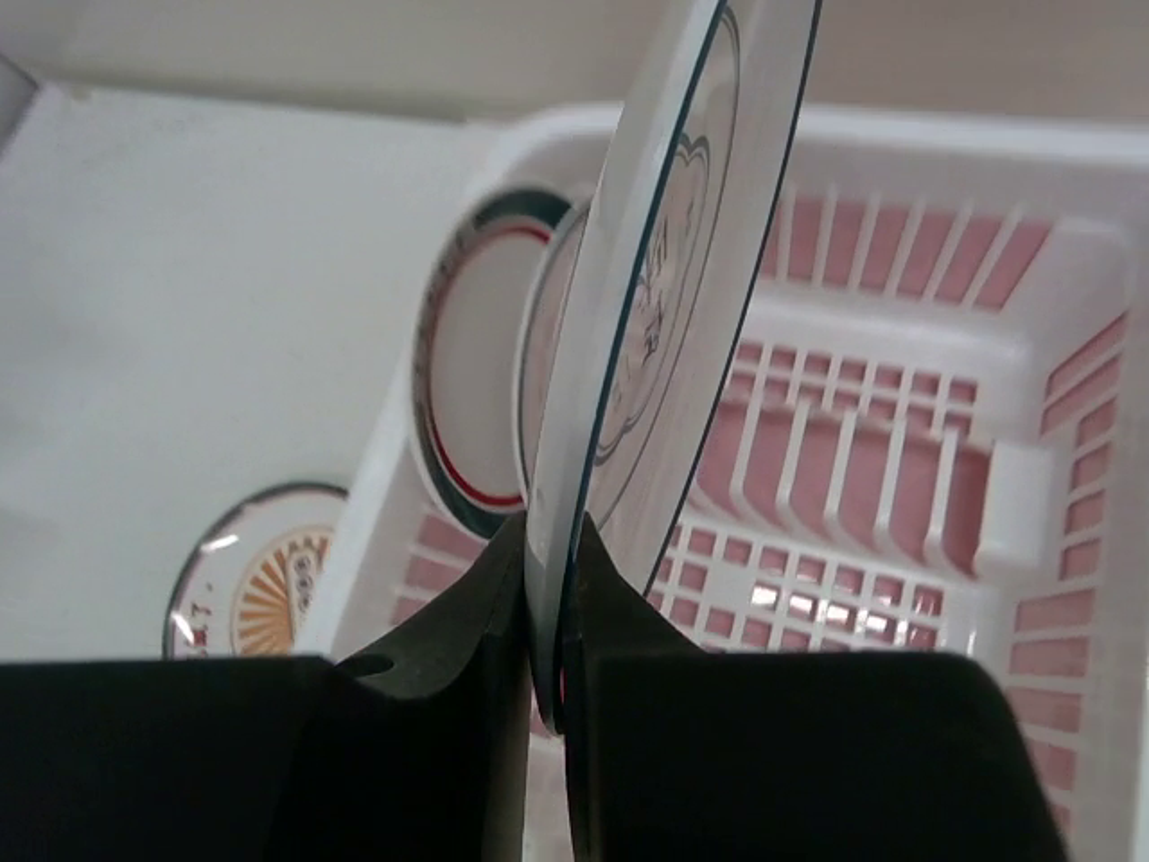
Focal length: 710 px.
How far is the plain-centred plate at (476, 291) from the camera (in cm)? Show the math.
Real size ≈ 15.1 cm
Edge pixels: (454, 517), (504, 189)
Size in the image = sqrt((504 - 454)^2 + (517 - 189)^2) = 332 px
Distance from the camera = focal length * real size / size in the image = 710 * 15.1 / 332 = 32.3 cm
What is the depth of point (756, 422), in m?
0.41
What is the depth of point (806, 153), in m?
0.32
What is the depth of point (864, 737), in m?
0.03
